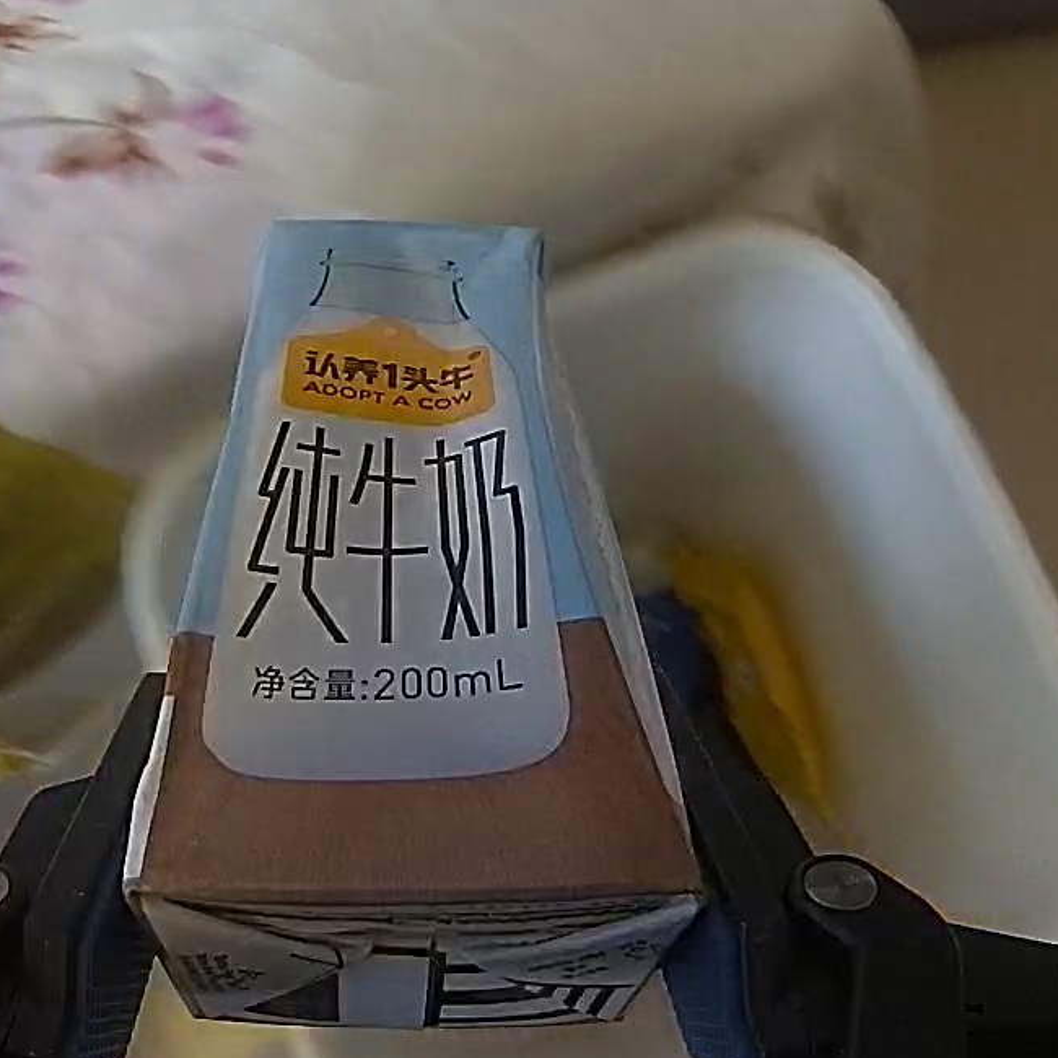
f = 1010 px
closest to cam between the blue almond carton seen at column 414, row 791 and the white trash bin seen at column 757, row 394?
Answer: The blue almond carton is the nearer one.
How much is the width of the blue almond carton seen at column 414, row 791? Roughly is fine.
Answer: My estimate is 5 cm.
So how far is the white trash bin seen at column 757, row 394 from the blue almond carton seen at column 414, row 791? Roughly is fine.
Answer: roughly 28 cm
